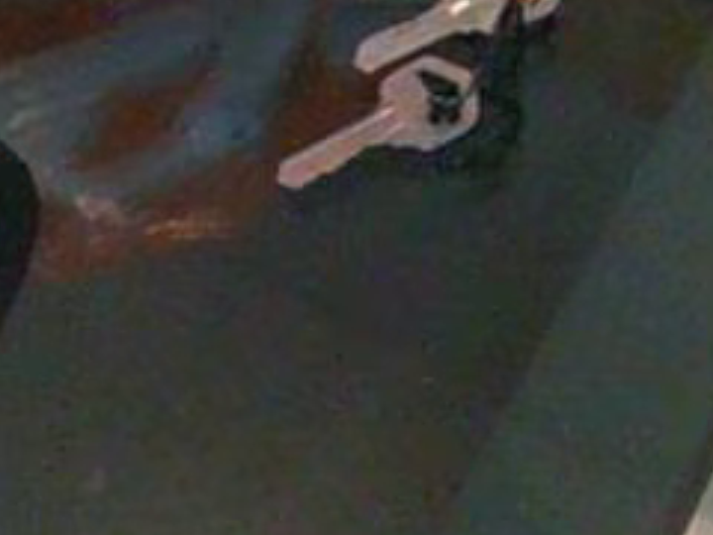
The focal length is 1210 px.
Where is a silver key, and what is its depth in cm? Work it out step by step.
Pixel: (429, 99)
Endpoints: (280, 170), (472, 84)
Size in the image = sqrt((472 - 280)**2 + (170 - 84)**2) = 210 px
Actual size ~ 4.5 cm
Distance = focal length * actual size / size in the image = 1210 * 4.5 / 210 = 25.9 cm
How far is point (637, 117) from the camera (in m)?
0.253
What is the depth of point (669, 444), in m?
0.224
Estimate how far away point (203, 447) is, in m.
0.236
